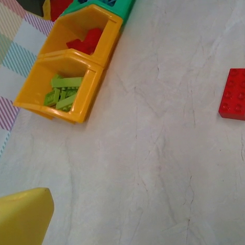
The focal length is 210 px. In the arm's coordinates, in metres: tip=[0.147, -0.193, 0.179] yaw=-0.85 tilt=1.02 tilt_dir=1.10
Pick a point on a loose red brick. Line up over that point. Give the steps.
Loose red brick: pixel (239, 93)
Spot straight below the gripper: (234, 211)
Gap right in the image ≈ 0.032 m
Gap up in the image ≈ 0.130 m
Image right, in the arm's axes = (cos(yaw), sin(yaw)) = (cos(-0.85), sin(-0.85)) = (0.660, -0.751)
Image up, in the arm's axes = (-sin(yaw), cos(yaw)) = (0.751, 0.660)
Move = gap right · image right + gap up · image up = 0.032 · (0.660, -0.751) + 0.130 · (0.751, 0.660) = (0.119, 0.062) m
Target = tip + move = (0.147, -0.193) + (0.119, 0.062) = (0.266, -0.131) m
Distance to move = √(0.119² + 0.062²) = 0.134 m
Lined up before moving (within 0.02 m)? 0.134 ≥ 0.02, so no
